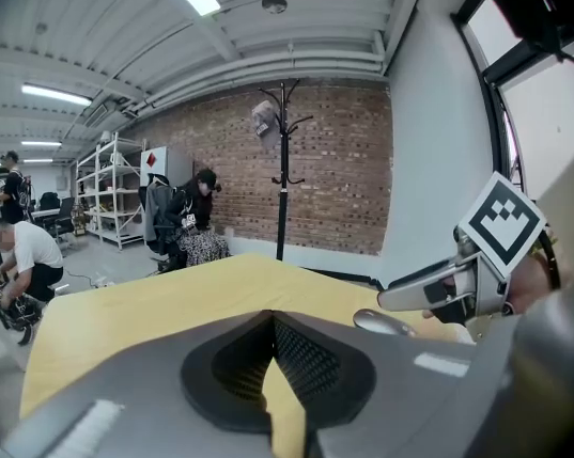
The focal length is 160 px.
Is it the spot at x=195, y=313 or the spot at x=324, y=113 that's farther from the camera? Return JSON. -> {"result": "spot at x=324, y=113"}
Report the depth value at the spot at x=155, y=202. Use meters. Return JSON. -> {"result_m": 1.28}
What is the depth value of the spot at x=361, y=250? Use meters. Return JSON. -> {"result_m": 1.91}
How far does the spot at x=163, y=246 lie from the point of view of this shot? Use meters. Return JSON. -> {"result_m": 1.28}
